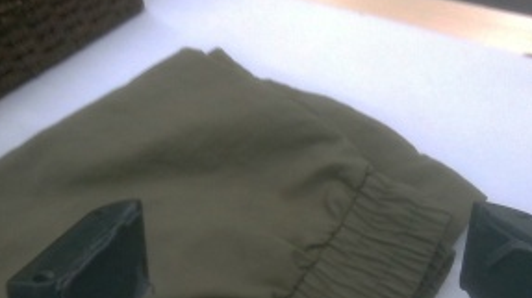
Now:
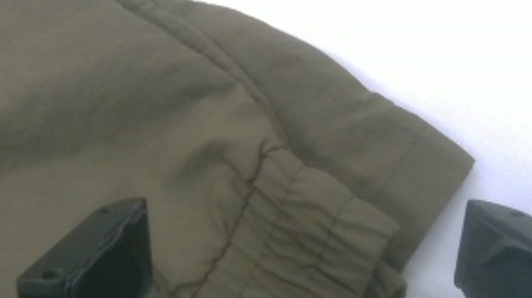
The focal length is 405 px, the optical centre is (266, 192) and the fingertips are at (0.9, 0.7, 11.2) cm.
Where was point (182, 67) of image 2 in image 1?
[307, 123]
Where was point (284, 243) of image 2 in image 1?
[382, 222]
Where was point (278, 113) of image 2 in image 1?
[369, 156]
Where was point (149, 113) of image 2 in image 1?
[277, 149]
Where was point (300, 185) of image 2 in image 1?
[394, 189]
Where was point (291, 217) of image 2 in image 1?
[388, 207]
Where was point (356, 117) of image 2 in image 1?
[416, 165]
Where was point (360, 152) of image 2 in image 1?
[420, 184]
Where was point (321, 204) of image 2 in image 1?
[409, 198]
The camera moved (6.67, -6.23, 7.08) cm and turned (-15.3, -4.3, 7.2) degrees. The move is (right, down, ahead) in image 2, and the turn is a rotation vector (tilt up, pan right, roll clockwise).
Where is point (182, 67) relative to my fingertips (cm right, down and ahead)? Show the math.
Same point in image 1: (307, 123)
Lens distortion: small
With the camera's turn undone = (307, 123) rotated by (15.3, 4.3, -7.2) degrees = (326, -5)
Shift in x = 326 - 182 = 144 px
Pixels from centre = 326 - 266 = 60 px
Depth = (focal length * move right - pixels from centre * move ahead) / shift = (405 * 6.67 - 60 * 7.08) / 144 = (2701.35 - 424.8) / 144 = 2276.55 / 144 = 15.8 cm
Right of the camera = (x - centre x) * depth / focal length = (182 - 266) * 15.8 / 405 = -3.3 cm
Down from the camera = (y - centre y) * depth / focal length = (67 - 192) * 15.8 / 405 = -4.9 cm
From the fingertips = (right, down, depth) - fingertips = (-3.3, -4.9, 15.8) - (0.9, 0.7, 11.2) = (-4.2, -5.6, 4.6) cm
Between the fingers? no
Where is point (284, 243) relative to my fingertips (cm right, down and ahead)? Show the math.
Same point in image 1: (382, 222)
Lens distortion: small
With the camera's turn undone = (382, 222) rotated by (15.3, 4.3, -7.2) degrees = (415, 95)
Shift in y = 95 - 243 = -148 px
Pixels from centre = 95 - 192 = -97 px
Depth = (focal length * move down - pixels from centre * move ahead) / shift = (405 * (-6.23) - (-97) * 7.08) / (-148) = (-2523.15 - (-686.76)) / (-148) = -1836.39 / (-148) = 12.4 cm
Right of the camera = (x - centre x) * depth / focal length = (284 - 266) * 12.4 / 405 = 0.6 cm
Down from the camera = (y - centre y) * depth / focal length = (243 - 192) * 12.4 / 405 = 1.6 cm
From the fingertips = (right, down, depth) - fingertips = (0.6, 1.6, 12.4) - (0.9, 0.7, 11.2) = (-0.3, 0.9, 1.2) cm
Between the fingers? maybe
